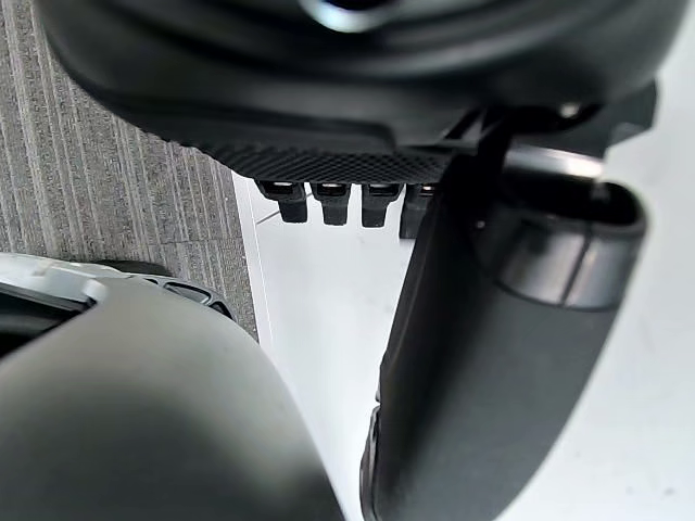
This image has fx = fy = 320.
- Estimate how far from the lens the surface at (24, 66) is.
(1) 206 millimetres (2) 448 millimetres (3) 974 millimetres (4) 2115 millimetres
- (2)
- Estimate how far from the lens the surface at (614, 444) is.
(1) 64 millimetres (2) 128 millimetres
- (2)
- Estimate how far from the lens the surface at (644, 264) is.
(1) 77 millimetres (2) 222 millimetres (3) 110 millimetres (4) 156 millimetres
- (3)
- Estimate how far from the lens the surface at (289, 470) is.
(1) 90 millimetres (2) 62 millimetres (3) 186 millimetres (4) 129 millimetres
- (1)
- Estimate how far from the lens the surface at (80, 92) is.
(1) 945 millimetres (2) 484 millimetres (3) 1844 millimetres (4) 3598 millimetres
- (2)
- Estimate how far from the lens the surface at (52, 403) is.
(1) 50 millimetres (2) 87 millimetres
- (2)
- Camera-to-surface at (77, 161) range?
(1) 488 millimetres (2) 227 millimetres
- (1)
- Calculate the distance from the surface at (80, 92) to the surface at (289, 470).
(1) 1099 millimetres (2) 660 millimetres (3) 1830 millimetres
- (2)
